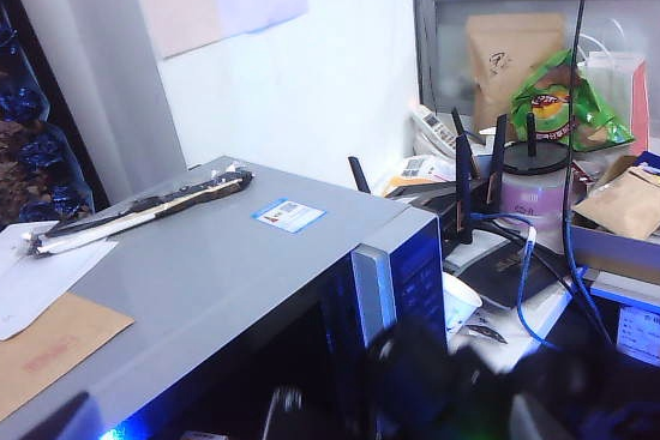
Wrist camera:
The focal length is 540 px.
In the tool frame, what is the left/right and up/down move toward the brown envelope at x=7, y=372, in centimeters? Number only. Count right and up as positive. (-22.7, -21.0)
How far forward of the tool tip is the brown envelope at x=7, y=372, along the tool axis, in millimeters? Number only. 193
